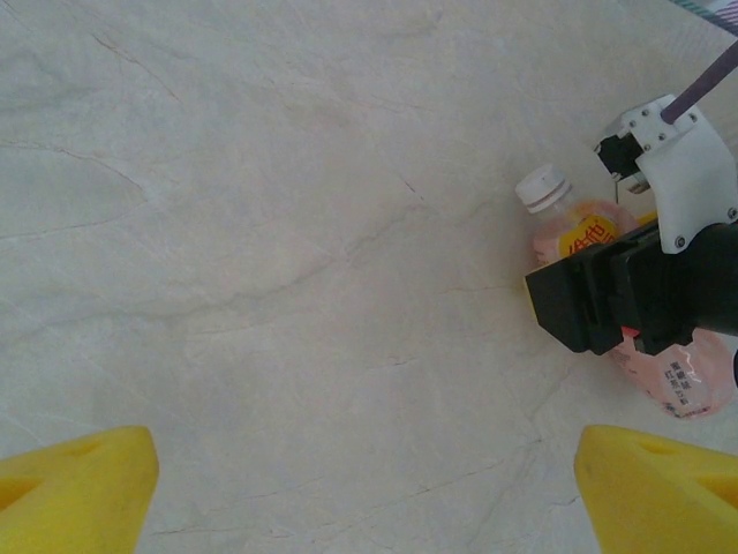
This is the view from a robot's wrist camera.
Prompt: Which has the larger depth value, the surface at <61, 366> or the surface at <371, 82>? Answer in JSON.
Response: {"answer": "surface at <371, 82>"}

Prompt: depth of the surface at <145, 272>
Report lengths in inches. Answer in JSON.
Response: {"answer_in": 9.0}

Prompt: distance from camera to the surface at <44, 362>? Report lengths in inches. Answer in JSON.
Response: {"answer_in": 8.1}

